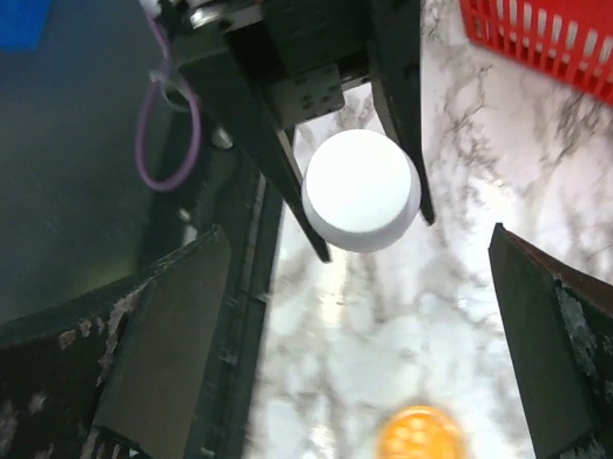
I'm about to grab the white cap @ column 362, row 186. How wide is it?
1. 0.045 m 2. 0.099 m
1. 0.045 m
